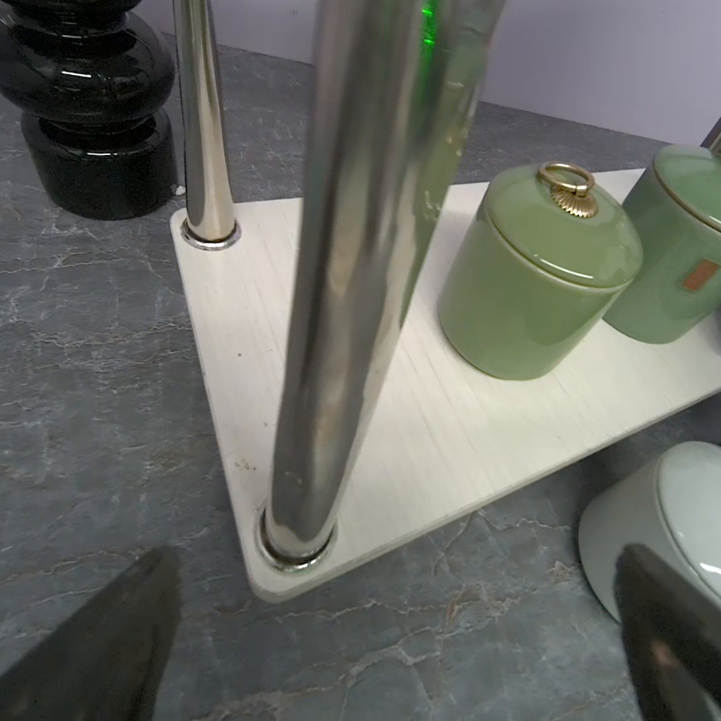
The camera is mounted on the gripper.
Operator: Q: lateral offset of the white canister at pixel (708,547) from the end effector's fingertips. (Unit: cm)
Robot: right: 13.3
Operator: By how much should the gripper move forward to bring its tips level with the white canister at pixel (708,547)? (Unit: cm) Number only.
Robot: 6.1
